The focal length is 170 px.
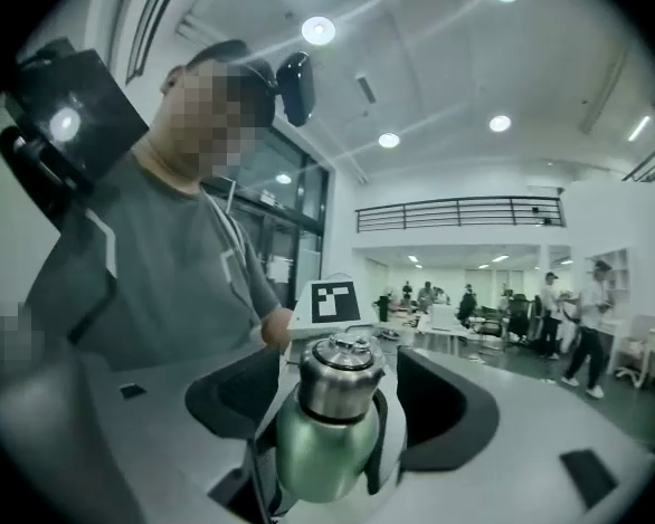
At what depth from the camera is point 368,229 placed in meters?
5.312

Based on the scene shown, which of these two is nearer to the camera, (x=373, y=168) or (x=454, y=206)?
(x=454, y=206)

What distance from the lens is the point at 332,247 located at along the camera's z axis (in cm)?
467.4

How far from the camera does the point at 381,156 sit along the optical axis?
4.844 metres

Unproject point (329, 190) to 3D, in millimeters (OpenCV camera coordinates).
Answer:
(40, -2170, 4906)

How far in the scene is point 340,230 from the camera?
4.956 metres

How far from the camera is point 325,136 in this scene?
13.482 feet

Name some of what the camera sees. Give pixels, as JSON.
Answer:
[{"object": "lid", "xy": [338, 380]}]

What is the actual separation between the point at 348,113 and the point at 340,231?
3.294 m

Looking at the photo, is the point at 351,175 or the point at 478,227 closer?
the point at 478,227

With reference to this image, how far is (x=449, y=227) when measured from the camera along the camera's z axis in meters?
3.847

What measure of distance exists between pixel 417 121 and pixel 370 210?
3.048 m

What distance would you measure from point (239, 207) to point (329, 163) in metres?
2.986

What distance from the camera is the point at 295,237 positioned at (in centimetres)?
434.2

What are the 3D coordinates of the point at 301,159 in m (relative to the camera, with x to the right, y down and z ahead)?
(-0.792, -3.029, 4.534)

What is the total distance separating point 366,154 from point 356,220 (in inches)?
86.76

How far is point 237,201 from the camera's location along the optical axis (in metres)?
3.224
